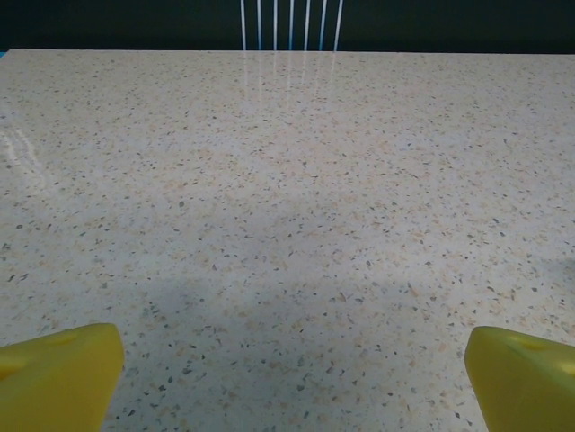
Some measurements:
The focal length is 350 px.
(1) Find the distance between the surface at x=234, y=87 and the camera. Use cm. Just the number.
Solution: 34.4
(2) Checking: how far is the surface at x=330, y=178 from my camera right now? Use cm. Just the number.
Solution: 25.7
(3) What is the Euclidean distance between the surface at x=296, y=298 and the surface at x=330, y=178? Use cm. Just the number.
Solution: 10.2
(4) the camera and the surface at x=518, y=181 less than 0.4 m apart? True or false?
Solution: True
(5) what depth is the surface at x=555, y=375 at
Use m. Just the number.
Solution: 0.064
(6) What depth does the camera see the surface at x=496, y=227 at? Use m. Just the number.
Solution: 0.230
